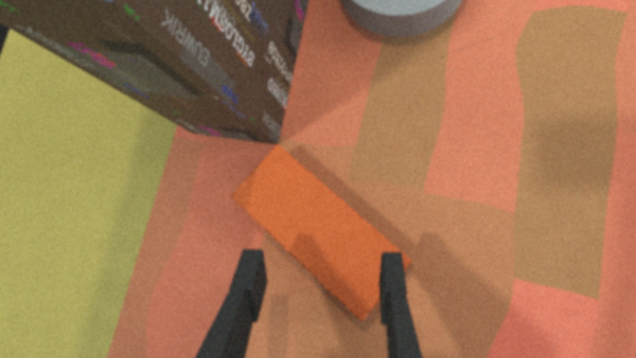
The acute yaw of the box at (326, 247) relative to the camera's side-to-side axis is 43 deg.
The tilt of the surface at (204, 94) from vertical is 0 deg.
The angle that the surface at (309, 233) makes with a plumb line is 90 deg.
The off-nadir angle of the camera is 17 deg.
